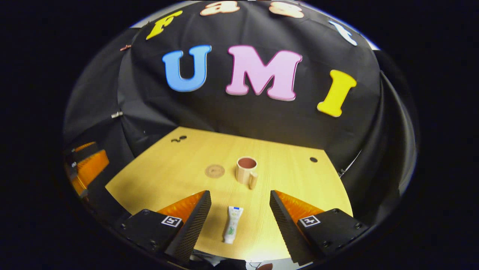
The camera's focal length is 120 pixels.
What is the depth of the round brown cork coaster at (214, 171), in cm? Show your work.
Physical size ≈ 9.3 cm
Edge pixels: (204, 171), (225, 171)
Apparent size = 225 − 204 = 21 px
Depth = focal length × physical size ÷ apparent size = 120 × 9.3 ÷ 21 = 53.1 cm
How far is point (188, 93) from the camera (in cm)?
62.1
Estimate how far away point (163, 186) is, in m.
0.388
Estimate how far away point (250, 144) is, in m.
0.752
